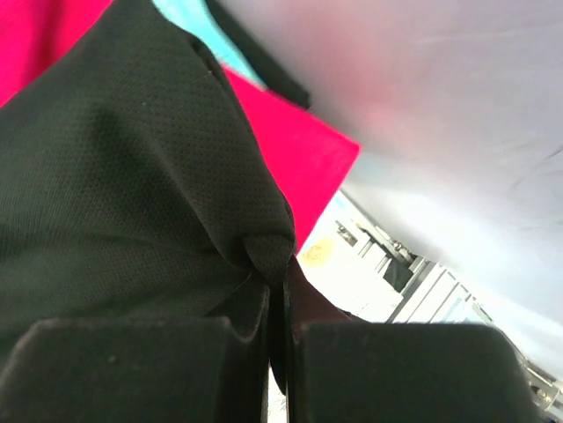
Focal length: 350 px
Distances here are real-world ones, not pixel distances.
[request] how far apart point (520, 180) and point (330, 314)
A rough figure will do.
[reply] 13 cm
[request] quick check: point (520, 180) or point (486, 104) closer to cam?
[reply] point (486, 104)
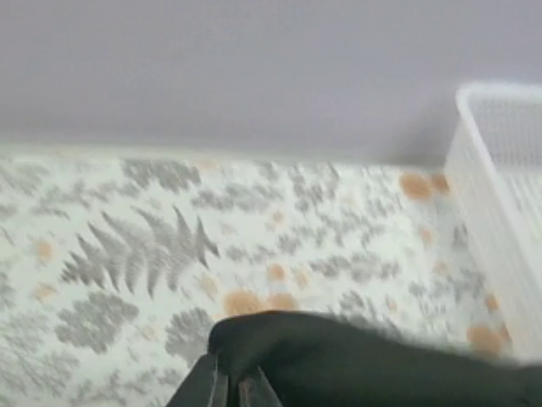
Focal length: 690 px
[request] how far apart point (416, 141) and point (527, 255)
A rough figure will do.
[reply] 23 cm
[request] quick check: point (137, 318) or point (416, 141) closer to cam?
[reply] point (137, 318)
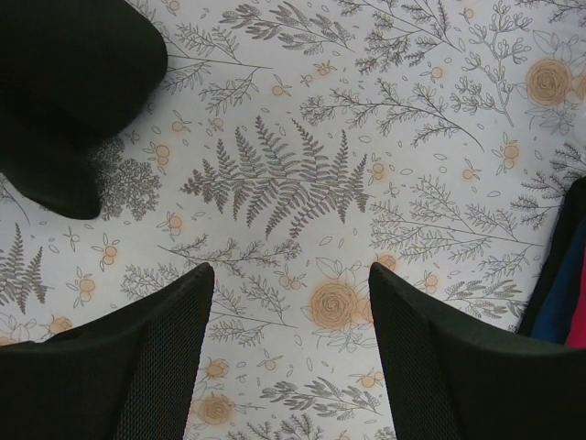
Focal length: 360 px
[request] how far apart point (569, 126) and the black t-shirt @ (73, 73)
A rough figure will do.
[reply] 40 cm
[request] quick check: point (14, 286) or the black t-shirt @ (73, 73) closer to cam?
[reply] the black t-shirt @ (73, 73)
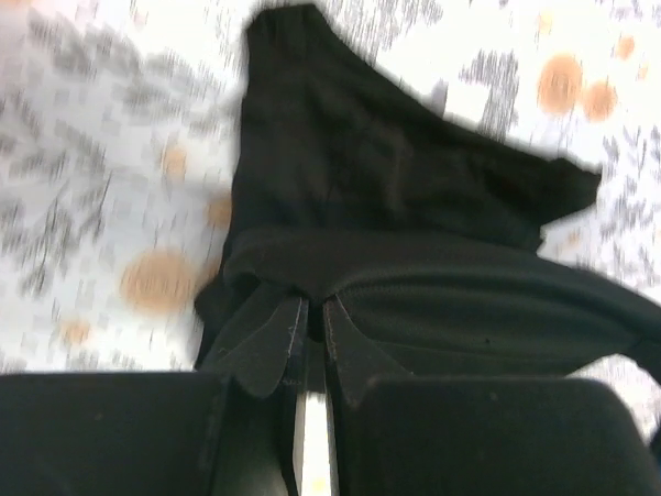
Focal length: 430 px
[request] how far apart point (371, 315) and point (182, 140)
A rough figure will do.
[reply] 13 cm
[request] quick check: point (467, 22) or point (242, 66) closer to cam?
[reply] point (242, 66)
